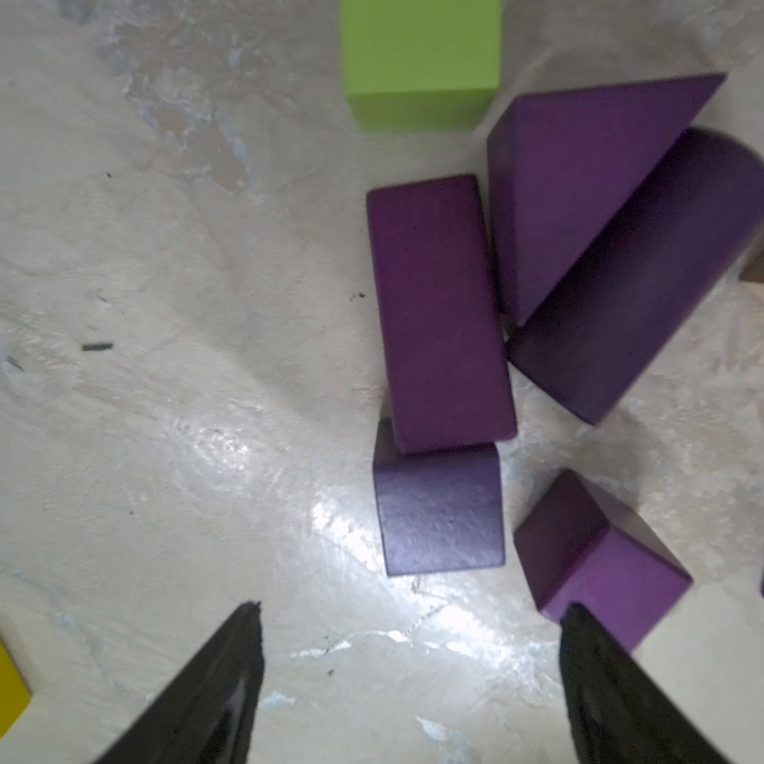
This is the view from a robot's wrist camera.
Q: Is the list [the cube at (591, 563), the purple brick at (453, 408)] already sorted by image x from largest to smallest, with x growing rightward?
A: yes
Q: If the photo were rotated 90 degrees counterclockwise, would the purple bar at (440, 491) appear below or above the cube at (591, 563)?
A: below
Q: If you index the photo as a matrix with rows counted from the top, does the purple brick at (453, 408) sit in an earlier row than the cube at (591, 563)?
A: yes
